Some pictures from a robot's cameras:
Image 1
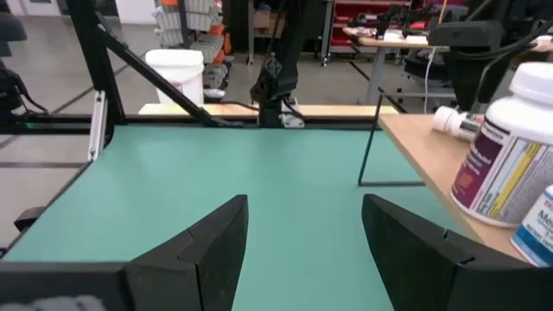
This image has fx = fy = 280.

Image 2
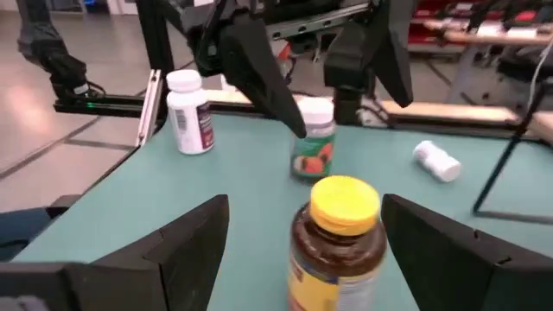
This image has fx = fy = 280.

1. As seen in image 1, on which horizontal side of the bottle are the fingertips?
Left.
